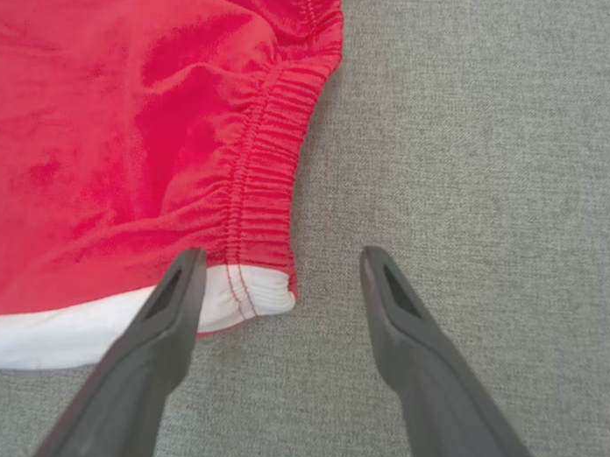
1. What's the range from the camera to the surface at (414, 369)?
0.078 meters
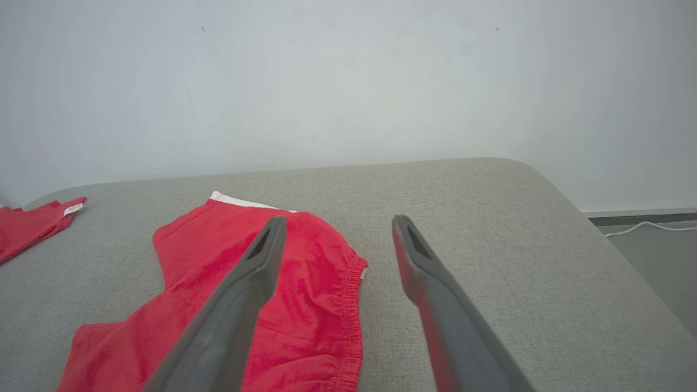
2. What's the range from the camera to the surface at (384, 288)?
0.290 meters
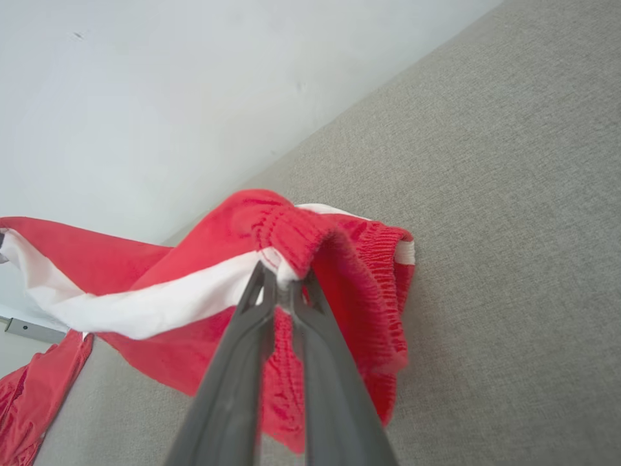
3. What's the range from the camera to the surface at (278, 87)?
0.459 meters
